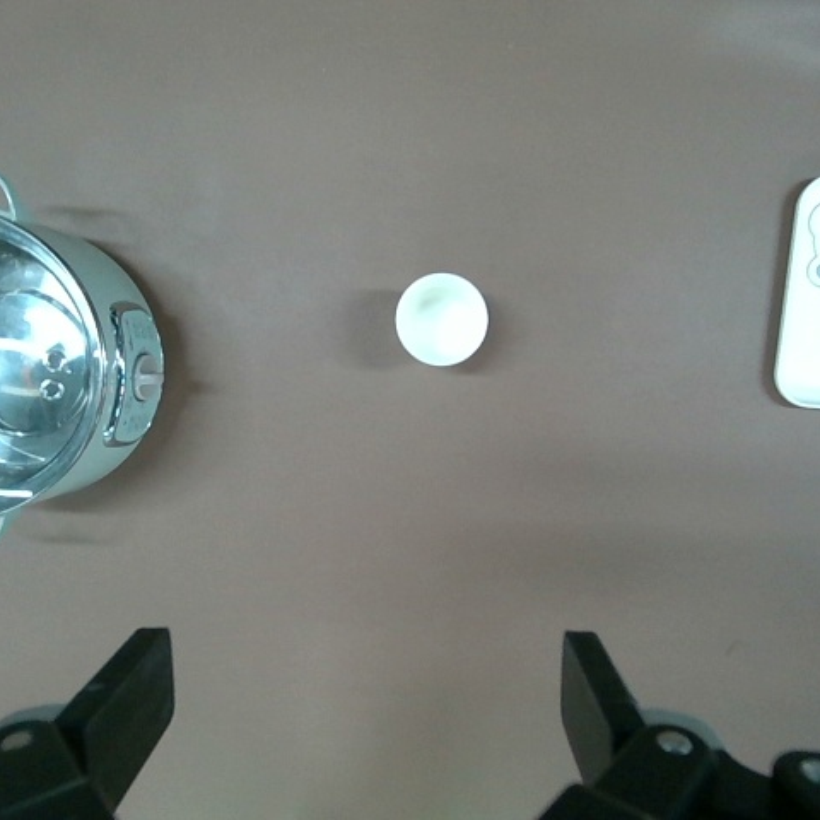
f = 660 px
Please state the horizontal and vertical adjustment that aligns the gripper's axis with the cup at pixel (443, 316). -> Go 3.9 cm right and 11.2 cm up.
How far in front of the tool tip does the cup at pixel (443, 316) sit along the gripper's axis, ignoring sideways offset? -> 41.3 cm forward.
